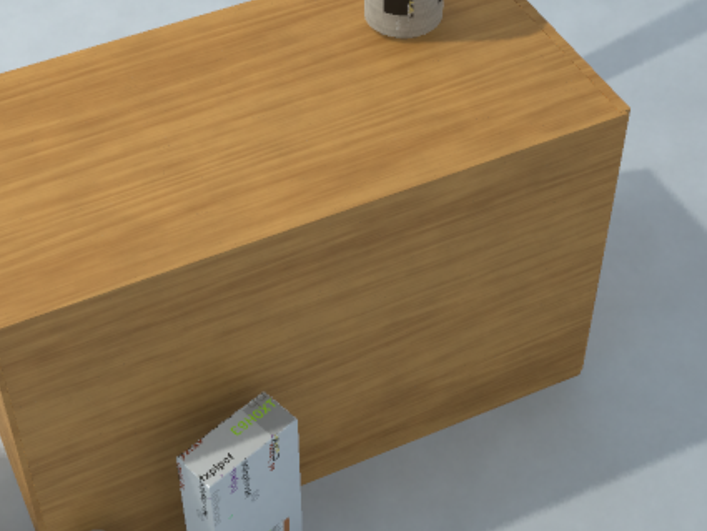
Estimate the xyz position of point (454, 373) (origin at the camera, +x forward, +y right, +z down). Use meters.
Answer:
(1.253, 0.089, 0.095)

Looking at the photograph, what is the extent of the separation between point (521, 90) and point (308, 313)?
0.246 meters

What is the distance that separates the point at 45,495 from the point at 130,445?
0.250ft

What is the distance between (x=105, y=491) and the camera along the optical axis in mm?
1141

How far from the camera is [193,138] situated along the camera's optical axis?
109.1 centimetres

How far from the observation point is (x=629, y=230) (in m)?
1.479

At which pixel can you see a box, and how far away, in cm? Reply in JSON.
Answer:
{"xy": [242, 496], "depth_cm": 110.2}

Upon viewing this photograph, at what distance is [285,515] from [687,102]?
0.732 m

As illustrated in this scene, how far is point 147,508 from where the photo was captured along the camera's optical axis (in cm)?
118.2

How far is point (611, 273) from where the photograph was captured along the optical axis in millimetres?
1438

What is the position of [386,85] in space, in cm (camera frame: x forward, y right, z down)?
(113.4, 2.7, -14.4)

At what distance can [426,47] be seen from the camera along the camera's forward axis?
116.7cm

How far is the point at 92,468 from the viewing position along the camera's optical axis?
3.649 feet

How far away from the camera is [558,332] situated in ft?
4.208

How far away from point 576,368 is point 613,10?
57.5 cm
